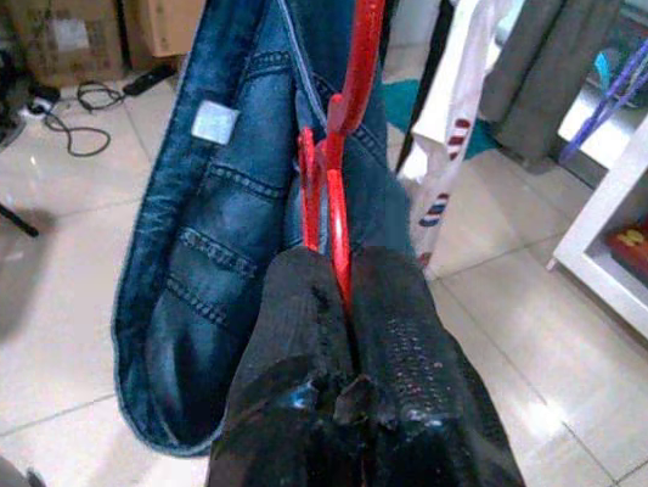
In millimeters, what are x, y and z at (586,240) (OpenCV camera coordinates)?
(631, -8, 1193)

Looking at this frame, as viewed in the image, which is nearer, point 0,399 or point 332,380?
point 332,380

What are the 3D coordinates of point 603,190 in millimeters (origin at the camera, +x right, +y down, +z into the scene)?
(630, -120, 1117)

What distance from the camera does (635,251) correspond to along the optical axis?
1215 mm

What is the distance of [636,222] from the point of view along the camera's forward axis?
4.110 feet

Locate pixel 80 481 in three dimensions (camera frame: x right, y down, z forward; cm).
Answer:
(-41.2, 40.2, 80.8)

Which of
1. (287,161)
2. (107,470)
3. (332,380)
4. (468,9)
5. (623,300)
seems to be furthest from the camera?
(623,300)

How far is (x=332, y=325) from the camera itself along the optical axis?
0.07 meters

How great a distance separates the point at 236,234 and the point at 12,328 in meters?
1.04

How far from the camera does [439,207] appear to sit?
0.73 metres

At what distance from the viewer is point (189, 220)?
0.18 m

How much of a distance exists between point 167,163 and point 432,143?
514 mm

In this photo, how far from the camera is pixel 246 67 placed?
16.5cm

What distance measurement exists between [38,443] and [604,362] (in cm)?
117.9

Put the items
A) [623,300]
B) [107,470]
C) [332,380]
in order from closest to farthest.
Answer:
[332,380] → [107,470] → [623,300]

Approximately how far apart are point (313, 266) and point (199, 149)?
0.11 m

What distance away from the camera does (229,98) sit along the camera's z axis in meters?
0.17

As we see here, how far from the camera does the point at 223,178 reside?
0.563 feet

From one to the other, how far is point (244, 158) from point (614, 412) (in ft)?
3.76

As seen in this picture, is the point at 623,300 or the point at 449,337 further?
the point at 623,300

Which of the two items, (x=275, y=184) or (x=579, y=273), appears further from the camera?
(x=579, y=273)

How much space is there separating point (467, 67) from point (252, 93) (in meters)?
0.49

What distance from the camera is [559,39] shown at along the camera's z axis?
134.1 cm
